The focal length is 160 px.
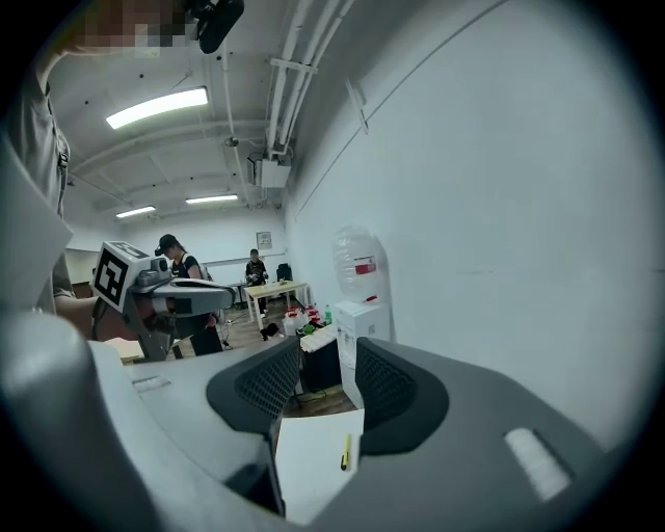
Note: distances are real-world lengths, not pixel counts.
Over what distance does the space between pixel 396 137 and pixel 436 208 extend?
1.604ft

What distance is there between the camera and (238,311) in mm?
3662

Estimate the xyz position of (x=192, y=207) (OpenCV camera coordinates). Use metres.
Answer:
(-3.878, -1.562, 3.413)

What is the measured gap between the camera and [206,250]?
371.9 centimetres

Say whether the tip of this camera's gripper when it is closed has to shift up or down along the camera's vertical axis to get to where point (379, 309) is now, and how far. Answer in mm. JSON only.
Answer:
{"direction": "down", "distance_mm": 238}

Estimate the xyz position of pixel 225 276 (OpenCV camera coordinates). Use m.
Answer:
(-2.971, 0.393, 3.944)

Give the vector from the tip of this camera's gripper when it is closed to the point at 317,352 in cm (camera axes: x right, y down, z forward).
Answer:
(-10.5, 67.1, 105.6)

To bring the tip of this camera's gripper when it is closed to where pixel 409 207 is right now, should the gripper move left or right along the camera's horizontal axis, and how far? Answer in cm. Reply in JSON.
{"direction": "right", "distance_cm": 42.0}

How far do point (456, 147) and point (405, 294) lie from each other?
77.7cm

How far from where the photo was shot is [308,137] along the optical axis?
1992 millimetres

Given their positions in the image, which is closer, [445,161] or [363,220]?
[445,161]

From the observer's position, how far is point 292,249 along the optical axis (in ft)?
12.562

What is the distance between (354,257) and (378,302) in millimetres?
344

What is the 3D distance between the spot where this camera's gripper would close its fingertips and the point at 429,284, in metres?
0.774

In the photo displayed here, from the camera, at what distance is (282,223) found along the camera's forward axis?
4.674 meters

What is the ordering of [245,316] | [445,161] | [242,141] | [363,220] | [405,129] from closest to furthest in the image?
[445,161]
[405,129]
[363,220]
[242,141]
[245,316]

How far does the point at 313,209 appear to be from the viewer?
2124 millimetres

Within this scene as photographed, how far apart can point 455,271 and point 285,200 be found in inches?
166.27

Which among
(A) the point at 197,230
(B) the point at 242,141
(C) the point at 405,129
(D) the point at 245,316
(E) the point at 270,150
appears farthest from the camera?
(A) the point at 197,230

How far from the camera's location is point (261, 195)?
3.908 m

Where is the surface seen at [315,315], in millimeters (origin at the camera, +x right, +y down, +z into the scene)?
(-193, 633, 1837)

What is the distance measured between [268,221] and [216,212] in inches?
61.65

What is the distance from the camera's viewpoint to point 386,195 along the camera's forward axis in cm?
89.2

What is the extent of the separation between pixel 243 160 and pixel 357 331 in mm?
3508

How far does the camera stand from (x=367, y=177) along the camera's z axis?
3.347ft

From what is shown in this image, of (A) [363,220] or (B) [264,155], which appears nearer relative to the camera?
(A) [363,220]

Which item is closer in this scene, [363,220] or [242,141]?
[363,220]
